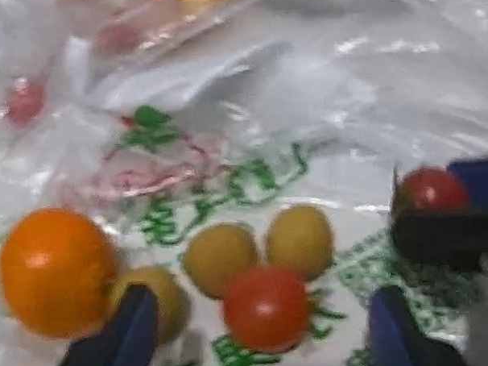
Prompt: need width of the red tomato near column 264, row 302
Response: It measures about 2.7 centimetres.

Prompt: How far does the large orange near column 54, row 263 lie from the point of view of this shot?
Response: Close to 14.5 centimetres.

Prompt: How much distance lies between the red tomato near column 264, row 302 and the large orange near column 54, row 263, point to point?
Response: I get 6.7 centimetres.

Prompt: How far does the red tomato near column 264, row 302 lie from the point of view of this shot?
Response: Approximately 14.5 centimetres.

